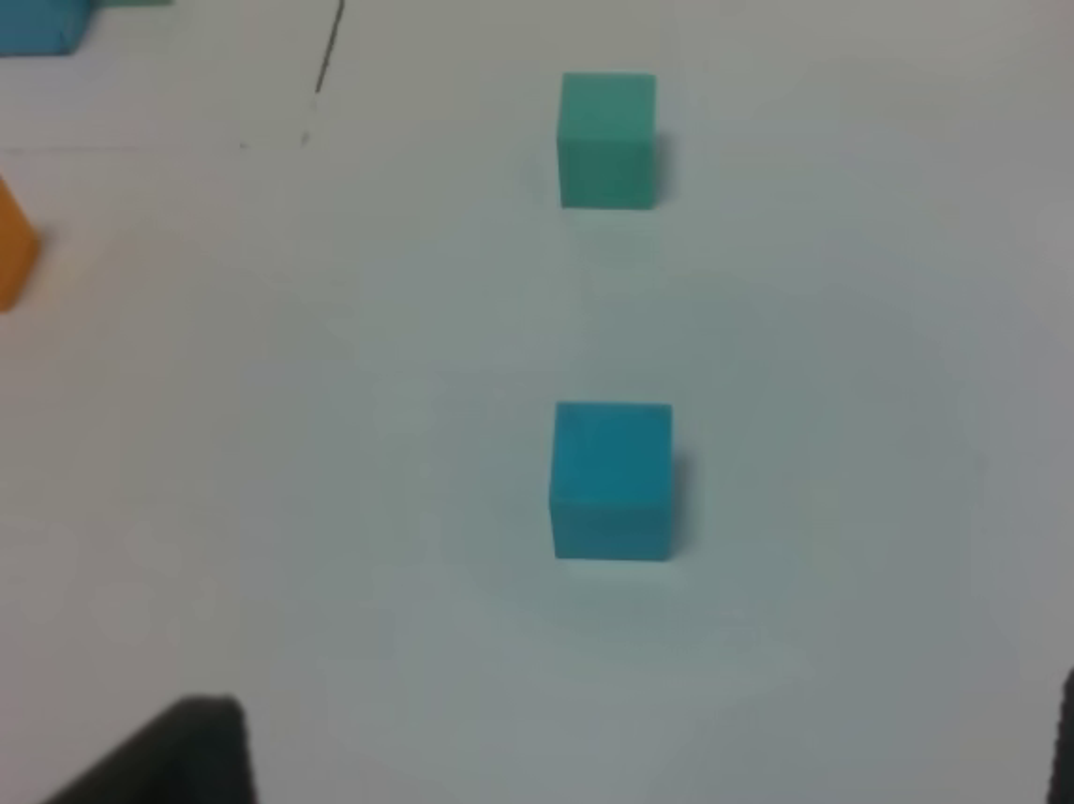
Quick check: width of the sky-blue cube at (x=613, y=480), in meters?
0.040 m

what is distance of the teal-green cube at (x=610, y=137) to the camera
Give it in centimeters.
47.5 cm

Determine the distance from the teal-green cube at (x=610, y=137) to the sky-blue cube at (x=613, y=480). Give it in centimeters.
17.2 cm

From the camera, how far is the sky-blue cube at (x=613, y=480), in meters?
0.375 m

